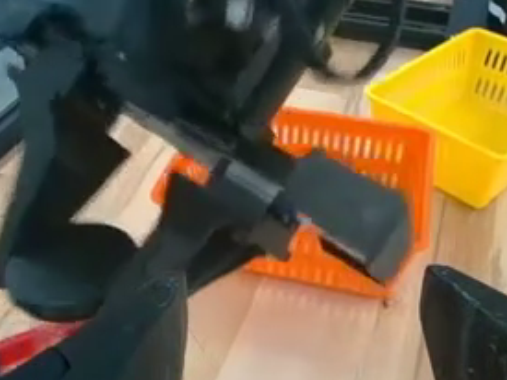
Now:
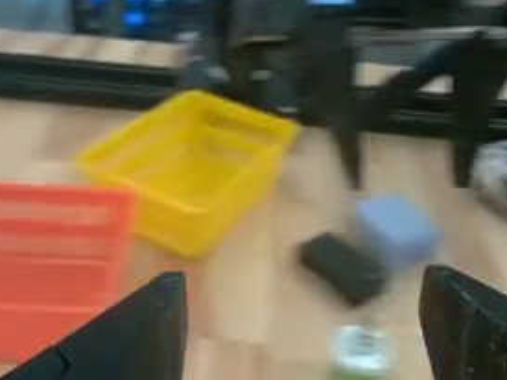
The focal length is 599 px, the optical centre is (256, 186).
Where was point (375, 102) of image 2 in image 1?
out of view
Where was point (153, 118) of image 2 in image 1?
[438, 56]
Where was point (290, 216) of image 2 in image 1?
out of view
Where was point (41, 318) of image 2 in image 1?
hidden
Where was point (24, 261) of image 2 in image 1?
hidden
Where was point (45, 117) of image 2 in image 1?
hidden
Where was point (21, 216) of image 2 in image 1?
[312, 144]
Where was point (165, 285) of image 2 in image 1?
on the gripper
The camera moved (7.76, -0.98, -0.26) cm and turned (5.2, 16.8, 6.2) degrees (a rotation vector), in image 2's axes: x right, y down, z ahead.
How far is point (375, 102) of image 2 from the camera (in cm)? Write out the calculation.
Same point in image 1: out of view, so can't triangulate
Depth ~ 61.9 cm
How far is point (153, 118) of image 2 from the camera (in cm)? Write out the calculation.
Same point in image 1: (438, 56)
Lens distortion: small
With the camera's turn undone = (438, 56) rotated by (-5.2, -16.8, -6.2) degrees = (245, 108)
Shift in x = 245 - 153 = 92 px
Pixels from centre = 245 - 256 = -11 px
Depth = (focal length * move right - pixels from centre * move ahead) / shift = (599 * 7.76 - (-11) * (-0.26)) / 92 = (4648.24 - 2.86) / 92 = 4645.38 / 92 = 50.5 cm
